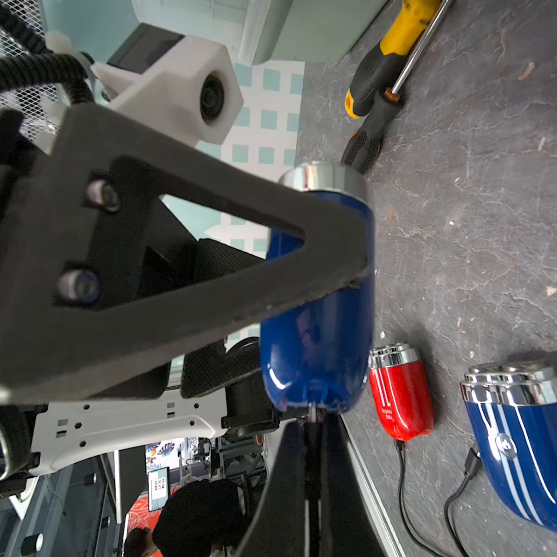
(1) Which way to the blue shaver at (542, 463) from the tool tip, left or right?
Solution: Right, judging by the image.
(2) Which way to the red shaver at (400, 389) from the tool tip, left or right?
Solution: Right, judging by the image.
(3) If we only count the gripper's forward direction, how far is the red shaver at (400, 389) from the fingertips? No need to be exact.
Solution: Roughly 119 mm ahead of the tips.
(4) What's the distance from my viewpoint to the blue shaver at (542, 463)? No need to be exact.
Solution: It's 145 mm away.
